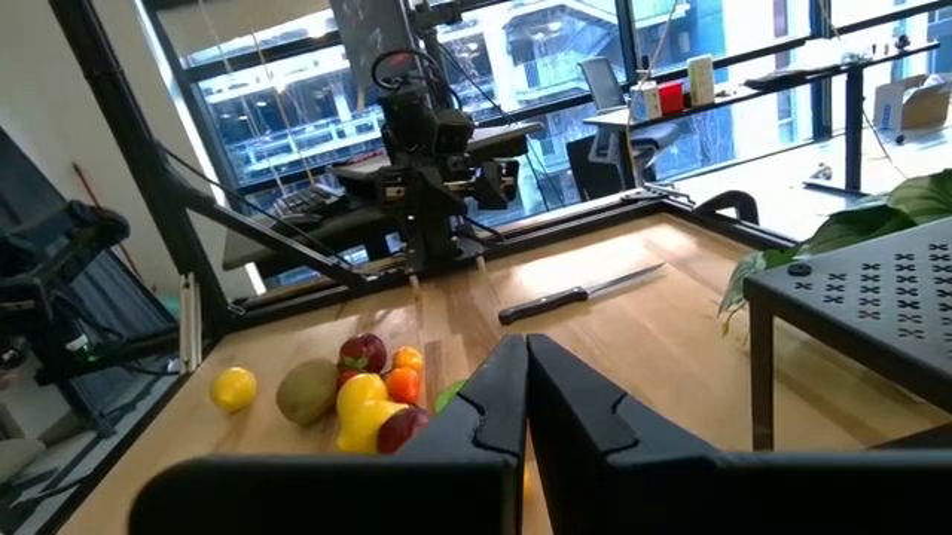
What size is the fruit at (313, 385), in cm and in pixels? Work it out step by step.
True span ~ 6.2 cm
Endpoints: (284, 414), (334, 365)
Apparent span = sqrt((334 - 284)**2 + (414 - 365)**2) = 70 px
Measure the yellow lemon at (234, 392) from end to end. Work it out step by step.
True span ~ 4.4 cm
Endpoints: (234, 367), (234, 410)
Apparent span = 410 - 367 = 43 px
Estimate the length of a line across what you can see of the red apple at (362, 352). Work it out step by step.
True span ~ 4.6 cm
Endpoints: (339, 352), (386, 352)
Apparent span = 386 - 339 = 47 px
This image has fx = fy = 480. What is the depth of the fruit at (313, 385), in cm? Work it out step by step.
Distance from the camera = focal length * true span / apparent span = 480 * 6.2 / 70 = 42.5 cm
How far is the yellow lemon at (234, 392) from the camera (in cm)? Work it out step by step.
Distance from the camera = focal length * true span / apparent span = 480 * 4.4 / 43 = 49.1 cm
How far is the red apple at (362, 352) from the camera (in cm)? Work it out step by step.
Distance from the camera = focal length * true span / apparent span = 480 * 4.6 / 47 = 47.0 cm
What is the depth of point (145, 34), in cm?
297.7
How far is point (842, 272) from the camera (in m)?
0.21
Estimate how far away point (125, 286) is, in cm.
290.0
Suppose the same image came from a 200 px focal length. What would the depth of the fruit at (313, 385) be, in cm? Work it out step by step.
Distance from the camera = focal length * true span / apparent span = 200 * 6.2 / 70 = 17.7 cm
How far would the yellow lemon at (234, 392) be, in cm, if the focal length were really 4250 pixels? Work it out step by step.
Distance from the camera = focal length * true span / apparent span = 4250 * 4.4 / 43 = 434.9 cm
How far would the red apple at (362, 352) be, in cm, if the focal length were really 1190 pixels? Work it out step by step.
Distance from the camera = focal length * true span / apparent span = 1190 * 4.6 / 47 = 116.5 cm
